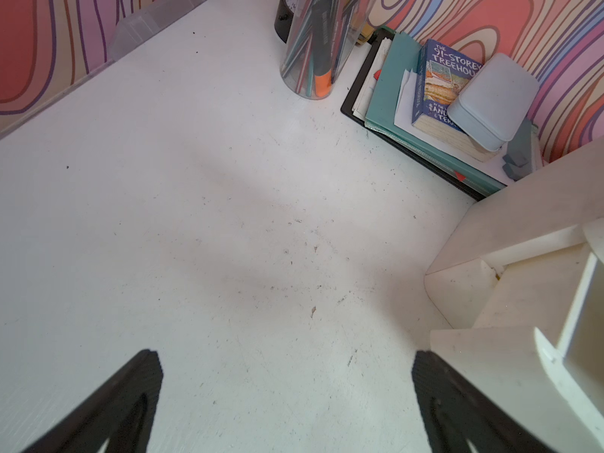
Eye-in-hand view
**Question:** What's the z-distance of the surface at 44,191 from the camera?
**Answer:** It's about 8.6in away.

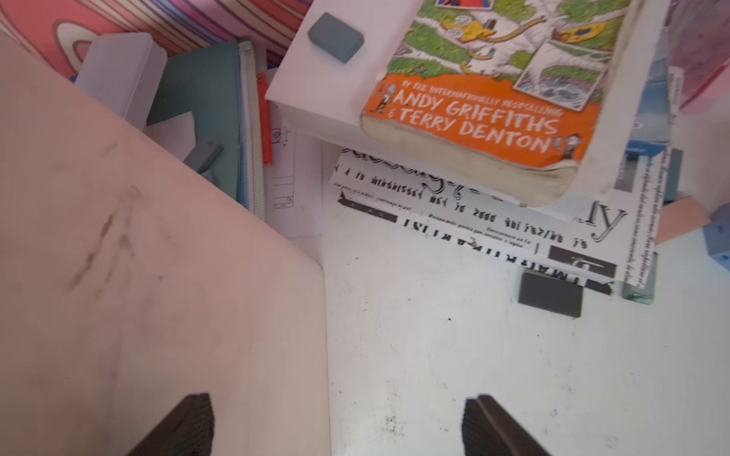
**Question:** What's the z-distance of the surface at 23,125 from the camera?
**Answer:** It's about 2.9in away.

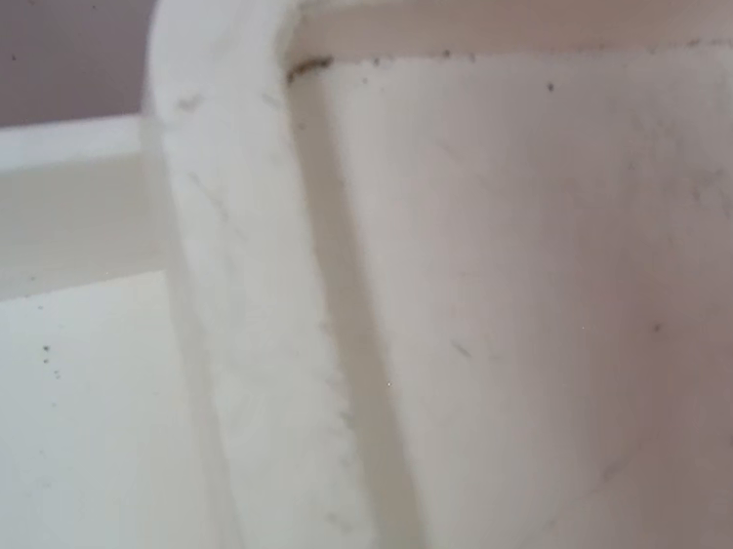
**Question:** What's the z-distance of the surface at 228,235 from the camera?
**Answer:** It's about 3.3in away.

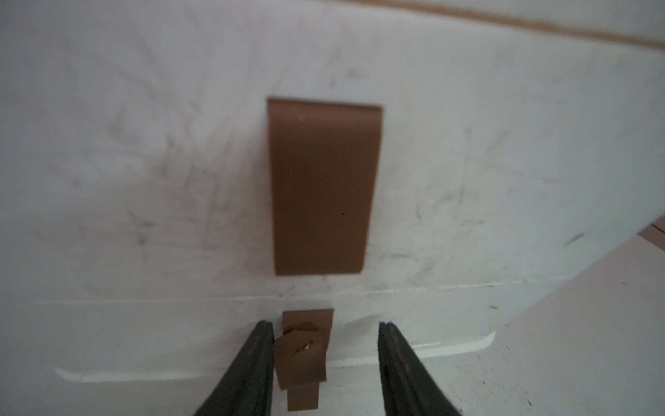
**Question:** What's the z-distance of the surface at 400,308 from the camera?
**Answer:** It's about 3.8in away.

